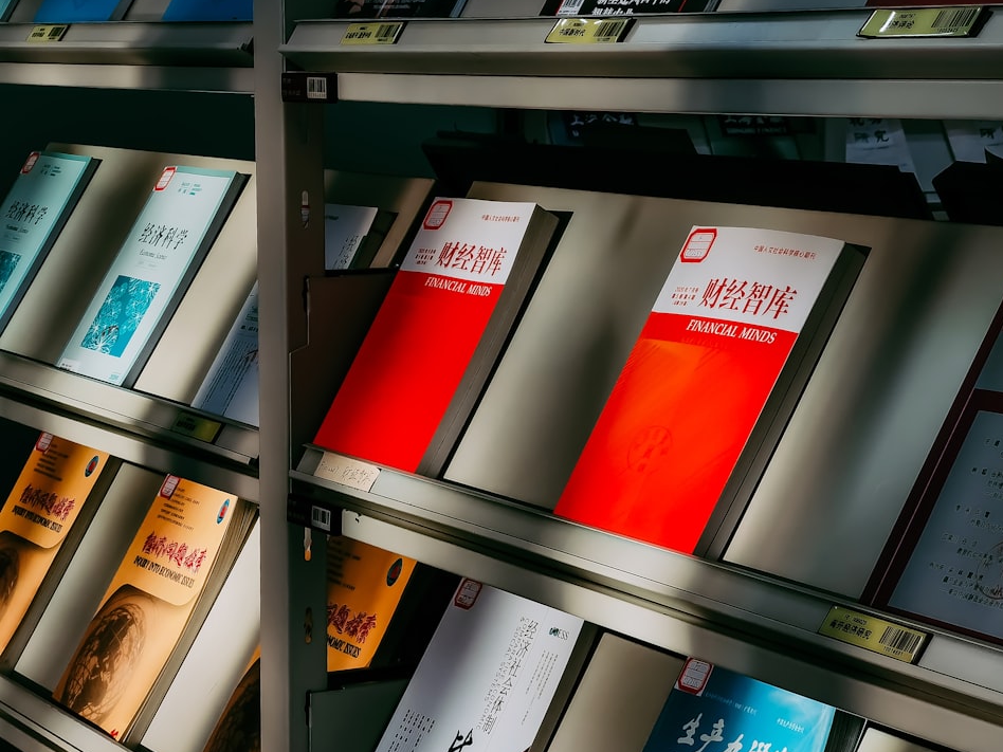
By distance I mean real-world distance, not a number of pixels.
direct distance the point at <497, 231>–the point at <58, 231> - 0.71m
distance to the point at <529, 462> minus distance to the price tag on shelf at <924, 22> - 0.32m
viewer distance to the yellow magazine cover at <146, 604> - 1.81m
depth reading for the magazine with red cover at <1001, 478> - 1.14m
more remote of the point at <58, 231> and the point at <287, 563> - The point at <58, 231>
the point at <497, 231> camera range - 1.45m
